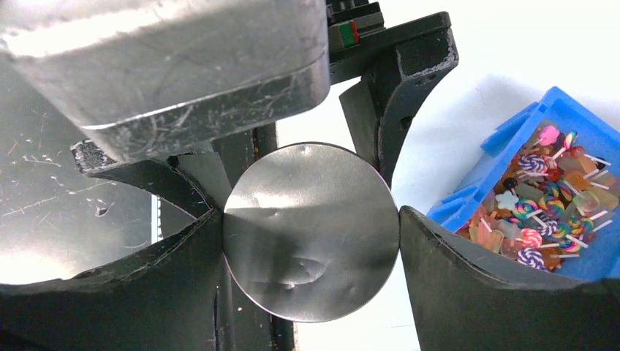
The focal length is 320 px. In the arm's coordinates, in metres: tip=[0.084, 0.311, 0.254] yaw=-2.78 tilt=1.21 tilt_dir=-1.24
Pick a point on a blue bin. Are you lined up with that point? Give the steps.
Blue bin: pixel (558, 109)
Going straight down, the gripper lands at: (311, 213)
Gap right in the image ~ 0.292 m
Gap up in the image ~ 0.152 m
Image right, in the arm's axes = (cos(yaw), sin(yaw)) = (cos(-2.78), sin(-2.78)) = (-0.935, -0.354)
Image up, in the arm's axes = (-sin(yaw), cos(yaw)) = (0.354, -0.935)
Move = gap right * image right + gap up * image up = 0.292 * (-0.935, -0.354) + 0.152 * (0.354, -0.935) = (-0.219, -0.245) m
Target = tip + move = (0.084, 0.311) + (-0.219, -0.245) = (-0.135, 0.066) m
Length of the move = sqrt((-0.219)**2 + (-0.245)**2) = 0.329 m
Lined up (within 0.02 m)? 0.329 >= 0.02, so no
